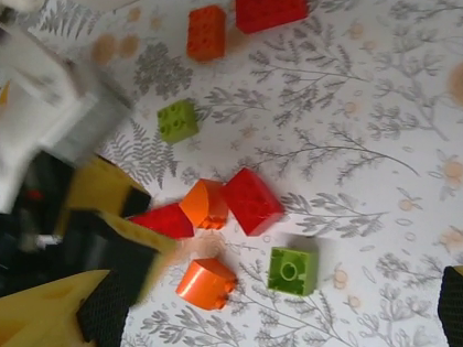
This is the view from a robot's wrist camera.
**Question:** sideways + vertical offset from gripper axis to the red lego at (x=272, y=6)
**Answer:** 0.3cm left; 0.4cm up

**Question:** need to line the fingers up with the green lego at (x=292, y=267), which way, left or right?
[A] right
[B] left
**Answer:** A

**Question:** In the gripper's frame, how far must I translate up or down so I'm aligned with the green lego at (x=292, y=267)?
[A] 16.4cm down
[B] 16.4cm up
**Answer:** A

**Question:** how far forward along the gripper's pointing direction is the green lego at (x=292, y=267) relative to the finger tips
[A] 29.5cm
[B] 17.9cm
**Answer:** B

